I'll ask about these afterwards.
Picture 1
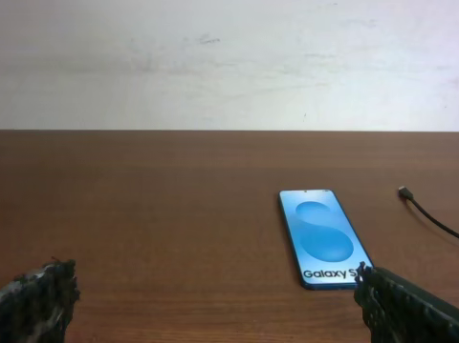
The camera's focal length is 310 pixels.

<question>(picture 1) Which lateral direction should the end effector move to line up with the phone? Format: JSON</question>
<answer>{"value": "right"}</answer>
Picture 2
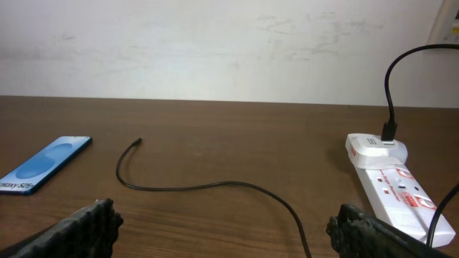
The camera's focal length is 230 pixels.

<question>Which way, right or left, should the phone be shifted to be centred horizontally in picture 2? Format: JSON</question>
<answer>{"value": "right"}</answer>
